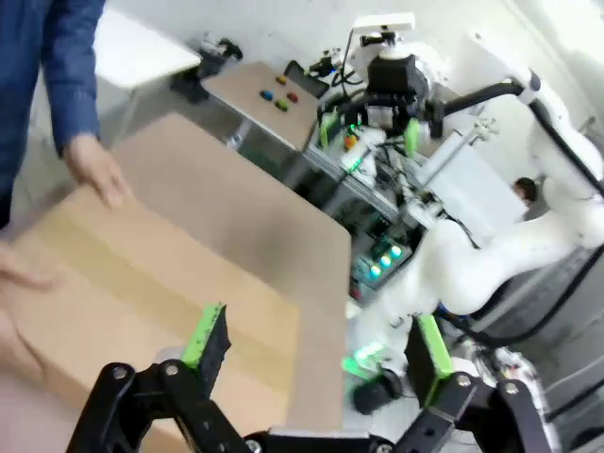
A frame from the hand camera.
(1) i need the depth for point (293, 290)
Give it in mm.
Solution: Approximately 660 millimeters.
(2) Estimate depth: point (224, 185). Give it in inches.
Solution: Approximately 30.0 inches.
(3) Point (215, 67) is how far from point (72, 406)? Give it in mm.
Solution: Approximately 2962 millimeters.
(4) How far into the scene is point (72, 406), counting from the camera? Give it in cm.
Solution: Approximately 28.9 centimeters.
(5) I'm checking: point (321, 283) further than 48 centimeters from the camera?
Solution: Yes.
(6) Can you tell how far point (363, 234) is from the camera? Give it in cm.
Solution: Approximately 214.0 centimeters.
